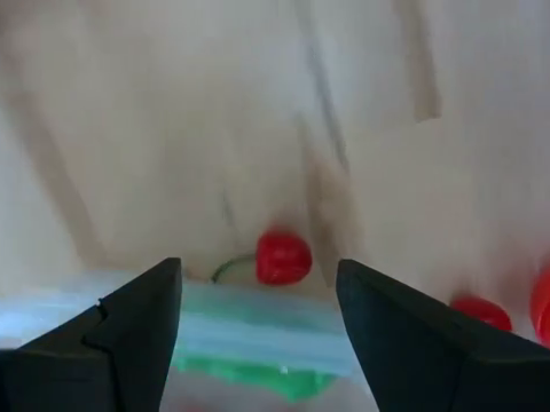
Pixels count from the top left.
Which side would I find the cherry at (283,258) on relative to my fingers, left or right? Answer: My answer: right.
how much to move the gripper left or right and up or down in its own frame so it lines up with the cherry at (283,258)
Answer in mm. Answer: Go 22 mm right and 43 mm down.
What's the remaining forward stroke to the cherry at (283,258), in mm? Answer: About 92 mm along the axis.
